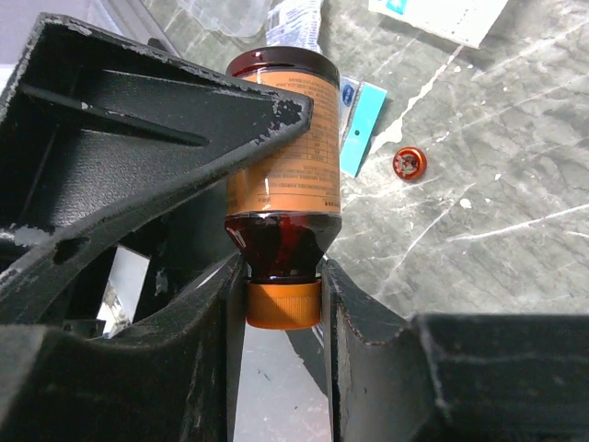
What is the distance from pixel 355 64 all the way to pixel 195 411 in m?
0.294

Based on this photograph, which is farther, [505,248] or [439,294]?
[439,294]

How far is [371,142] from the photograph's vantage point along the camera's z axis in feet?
1.011

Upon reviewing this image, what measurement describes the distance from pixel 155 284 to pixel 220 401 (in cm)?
11.1

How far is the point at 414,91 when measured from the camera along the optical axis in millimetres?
277

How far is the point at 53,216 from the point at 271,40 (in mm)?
292

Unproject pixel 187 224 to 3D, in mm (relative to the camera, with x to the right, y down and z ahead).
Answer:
(-63, 3, 198)

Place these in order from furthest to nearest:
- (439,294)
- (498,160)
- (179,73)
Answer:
1. (439,294)
2. (498,160)
3. (179,73)

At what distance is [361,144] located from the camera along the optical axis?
0.307 m

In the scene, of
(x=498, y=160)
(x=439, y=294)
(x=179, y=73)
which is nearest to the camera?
(x=179, y=73)

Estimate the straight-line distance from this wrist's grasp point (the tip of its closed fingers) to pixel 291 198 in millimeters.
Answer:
39

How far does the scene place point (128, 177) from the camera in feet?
0.344

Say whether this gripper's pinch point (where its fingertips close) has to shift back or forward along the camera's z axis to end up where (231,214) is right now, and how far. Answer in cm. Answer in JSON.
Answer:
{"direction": "back", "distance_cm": 2.3}

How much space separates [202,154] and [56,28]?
0.052 m

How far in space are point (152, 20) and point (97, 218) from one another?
0.494m

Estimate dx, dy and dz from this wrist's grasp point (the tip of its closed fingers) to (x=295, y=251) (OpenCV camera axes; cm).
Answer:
(0.1, -0.5, -2.6)

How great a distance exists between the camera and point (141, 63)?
0.356ft

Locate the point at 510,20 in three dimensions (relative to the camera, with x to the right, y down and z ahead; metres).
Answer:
(0.134, -0.127, 0.230)

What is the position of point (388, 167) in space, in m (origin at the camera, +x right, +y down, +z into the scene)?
(0.073, -0.043, 0.302)

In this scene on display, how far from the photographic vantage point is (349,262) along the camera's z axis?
1.135ft

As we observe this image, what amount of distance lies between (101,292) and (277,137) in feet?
0.427

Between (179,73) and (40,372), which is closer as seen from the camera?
(40,372)

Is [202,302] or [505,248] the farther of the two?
[505,248]

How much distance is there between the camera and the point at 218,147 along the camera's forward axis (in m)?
0.108

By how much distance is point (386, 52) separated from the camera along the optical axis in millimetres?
286

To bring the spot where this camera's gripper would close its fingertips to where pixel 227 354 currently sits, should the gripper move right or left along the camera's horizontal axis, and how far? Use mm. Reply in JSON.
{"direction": "left", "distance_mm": 18}

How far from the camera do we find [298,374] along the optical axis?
0.414m
